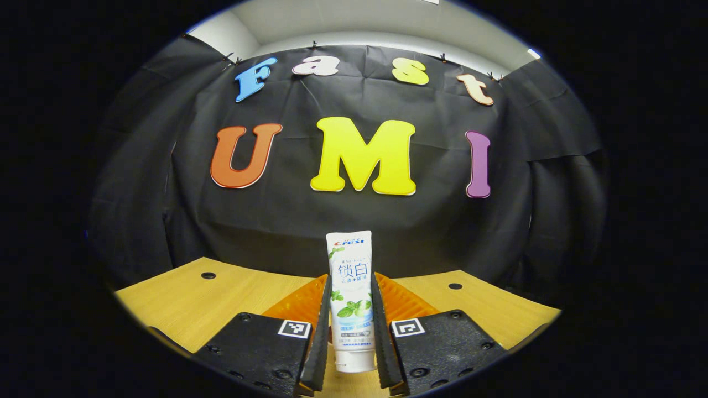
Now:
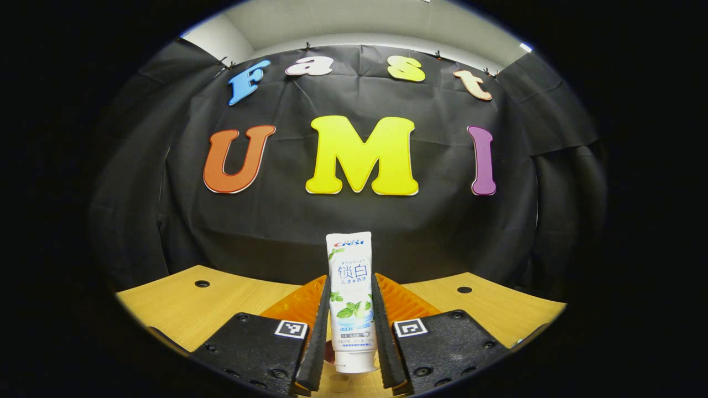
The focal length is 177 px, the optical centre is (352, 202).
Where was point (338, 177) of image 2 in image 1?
[341, 176]
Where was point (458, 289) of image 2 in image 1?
[449, 286]
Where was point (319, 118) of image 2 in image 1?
[325, 119]
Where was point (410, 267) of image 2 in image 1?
[405, 264]
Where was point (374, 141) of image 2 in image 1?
[376, 143]
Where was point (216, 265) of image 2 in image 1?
[221, 257]
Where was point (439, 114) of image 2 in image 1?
[440, 118]
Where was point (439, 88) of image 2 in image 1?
[442, 91]
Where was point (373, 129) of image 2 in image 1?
[375, 131]
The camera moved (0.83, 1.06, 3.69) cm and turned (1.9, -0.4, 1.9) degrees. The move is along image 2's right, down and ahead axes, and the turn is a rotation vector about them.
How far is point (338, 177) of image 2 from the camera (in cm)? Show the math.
Match in image 1: (341, 176)
Lens distortion: small
With the camera's turn undone = (341, 176) rotated by (-1.9, 0.4, -1.9) degrees = (342, 182)
Parallax in y = 182 - 177 = 5 px, too small to triangulate
Depth: about 51.1 cm
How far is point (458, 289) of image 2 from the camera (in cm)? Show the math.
Match in image 1: (449, 286)
Lens distortion: too large to triangulate
Depth: about 41.7 cm
